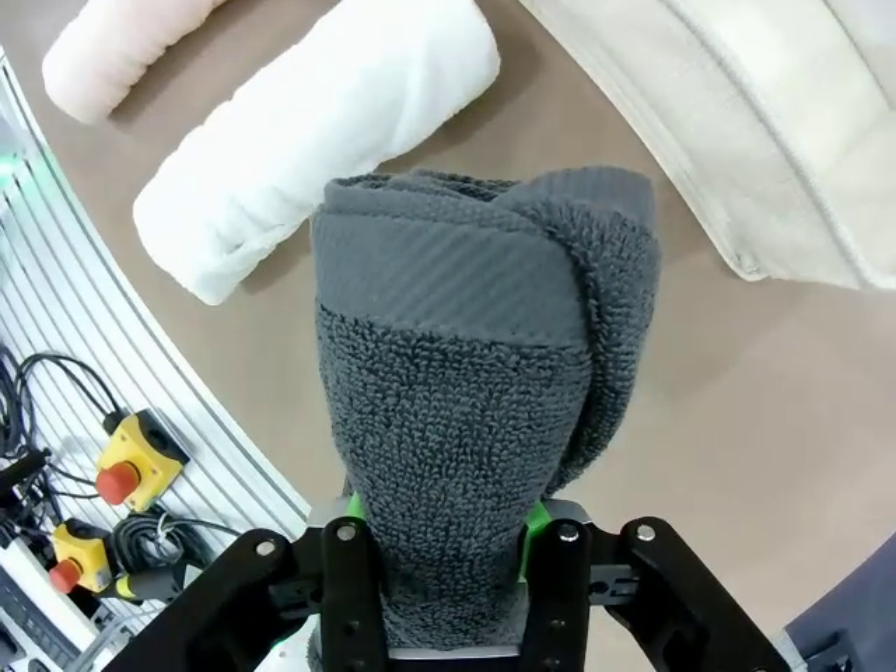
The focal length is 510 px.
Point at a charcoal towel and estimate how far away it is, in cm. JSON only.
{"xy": [486, 307], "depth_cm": 8.8}
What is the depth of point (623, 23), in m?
0.185
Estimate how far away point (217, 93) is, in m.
0.281
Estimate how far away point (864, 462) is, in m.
0.304
